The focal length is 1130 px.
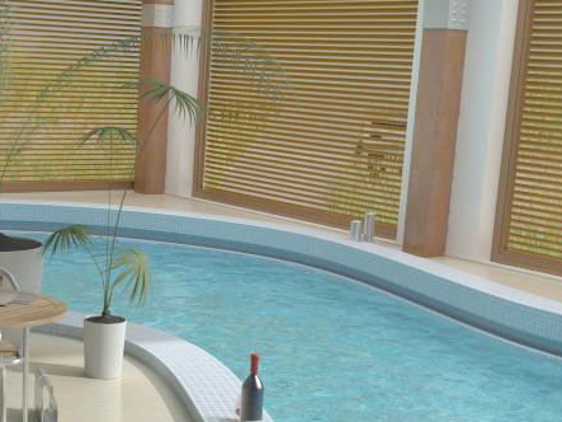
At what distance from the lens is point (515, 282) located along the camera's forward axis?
10251 millimetres

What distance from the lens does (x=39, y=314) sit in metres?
4.59

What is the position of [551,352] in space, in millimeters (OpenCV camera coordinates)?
(2047, 1087, 8802)

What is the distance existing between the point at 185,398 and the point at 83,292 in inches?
161

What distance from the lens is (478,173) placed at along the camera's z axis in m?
11.1

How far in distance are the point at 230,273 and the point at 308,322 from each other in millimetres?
2049

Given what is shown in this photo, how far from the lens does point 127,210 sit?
42.0ft

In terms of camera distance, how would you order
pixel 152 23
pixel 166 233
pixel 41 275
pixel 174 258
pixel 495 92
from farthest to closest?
pixel 152 23 → pixel 166 233 → pixel 174 258 → pixel 495 92 → pixel 41 275

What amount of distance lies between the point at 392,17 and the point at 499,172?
94.2 inches

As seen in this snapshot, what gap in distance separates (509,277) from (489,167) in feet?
3.96

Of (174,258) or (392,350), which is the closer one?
(392,350)

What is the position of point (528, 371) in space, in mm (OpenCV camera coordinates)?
(1747, 1147, 8175)

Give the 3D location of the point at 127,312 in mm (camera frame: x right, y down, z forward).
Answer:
(-1255, 824, 9127)

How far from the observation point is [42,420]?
5.33 meters

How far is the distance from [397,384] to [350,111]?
19.7ft

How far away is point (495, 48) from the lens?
36.0 ft

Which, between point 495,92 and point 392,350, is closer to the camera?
point 392,350

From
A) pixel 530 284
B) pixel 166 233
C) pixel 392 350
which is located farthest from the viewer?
pixel 166 233

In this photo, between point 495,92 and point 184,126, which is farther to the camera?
point 184,126

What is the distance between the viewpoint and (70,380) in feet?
20.2

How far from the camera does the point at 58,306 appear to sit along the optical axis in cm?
475

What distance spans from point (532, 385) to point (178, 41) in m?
8.43

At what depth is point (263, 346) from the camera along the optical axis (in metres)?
8.32
